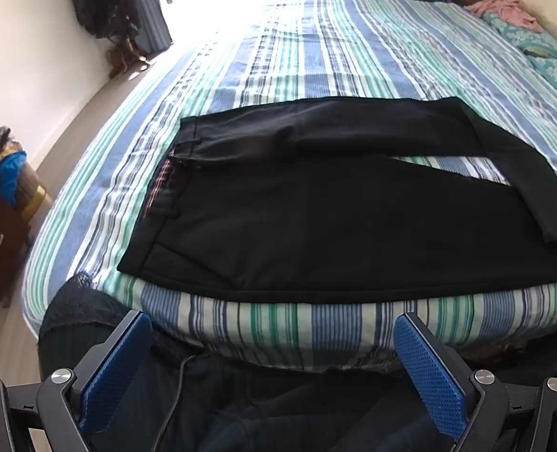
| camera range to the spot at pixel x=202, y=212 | 38.5 cm |
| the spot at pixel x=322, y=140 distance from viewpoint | 41.1 cm |
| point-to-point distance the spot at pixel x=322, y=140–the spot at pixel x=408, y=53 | 60.2 cm |
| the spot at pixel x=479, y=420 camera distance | 4.6 cm |
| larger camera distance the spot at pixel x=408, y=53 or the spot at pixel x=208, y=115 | the spot at pixel x=408, y=53 |
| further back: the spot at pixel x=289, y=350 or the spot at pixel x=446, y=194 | the spot at pixel x=446, y=194 |
